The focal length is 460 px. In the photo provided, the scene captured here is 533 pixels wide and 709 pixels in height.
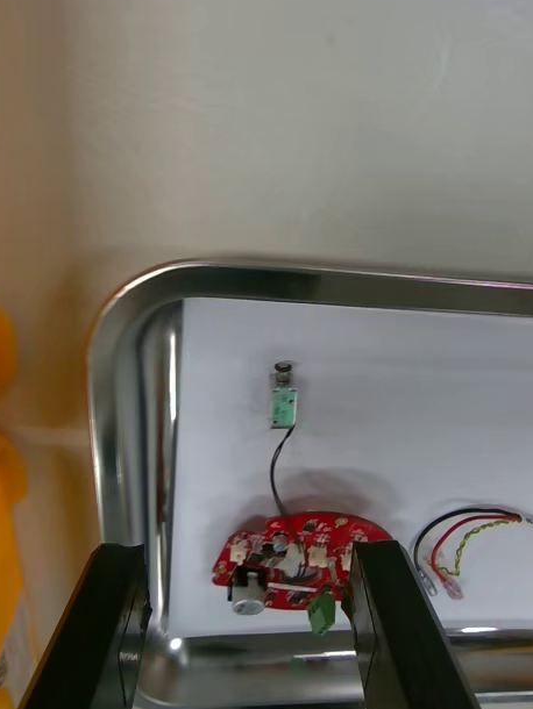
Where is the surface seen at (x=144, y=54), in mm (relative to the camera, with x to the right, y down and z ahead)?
(-37, -93, 136)

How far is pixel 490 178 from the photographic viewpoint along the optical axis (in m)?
0.164

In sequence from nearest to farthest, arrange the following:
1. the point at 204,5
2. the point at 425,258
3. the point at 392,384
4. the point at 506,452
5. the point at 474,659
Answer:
the point at 204,5
the point at 425,258
the point at 392,384
the point at 506,452
the point at 474,659

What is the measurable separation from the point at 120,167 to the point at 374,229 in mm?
92

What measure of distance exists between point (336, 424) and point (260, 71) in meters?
0.141

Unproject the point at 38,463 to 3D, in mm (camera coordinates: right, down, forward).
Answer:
(-102, 49, 203)

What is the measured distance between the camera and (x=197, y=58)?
0.138m

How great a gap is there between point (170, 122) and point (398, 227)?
88mm

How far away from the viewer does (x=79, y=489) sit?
0.695 feet

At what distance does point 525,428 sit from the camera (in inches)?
8.56

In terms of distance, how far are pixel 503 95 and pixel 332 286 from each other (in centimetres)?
8.8

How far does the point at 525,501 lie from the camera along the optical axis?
0.791ft

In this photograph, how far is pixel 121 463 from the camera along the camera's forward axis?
0.175m

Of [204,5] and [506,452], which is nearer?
[204,5]

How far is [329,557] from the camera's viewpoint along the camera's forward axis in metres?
0.229

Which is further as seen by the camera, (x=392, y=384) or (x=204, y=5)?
(x=392, y=384)

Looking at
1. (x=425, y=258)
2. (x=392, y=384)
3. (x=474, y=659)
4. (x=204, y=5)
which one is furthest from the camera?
(x=474, y=659)

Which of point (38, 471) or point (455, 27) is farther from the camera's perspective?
point (38, 471)

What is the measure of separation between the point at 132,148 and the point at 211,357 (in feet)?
0.265

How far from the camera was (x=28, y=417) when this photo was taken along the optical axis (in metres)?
0.192

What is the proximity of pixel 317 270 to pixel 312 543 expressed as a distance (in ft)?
0.464

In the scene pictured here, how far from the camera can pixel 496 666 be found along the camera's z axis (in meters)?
0.284

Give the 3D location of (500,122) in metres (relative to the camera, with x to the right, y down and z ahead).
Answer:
(0.080, -0.080, 0.155)
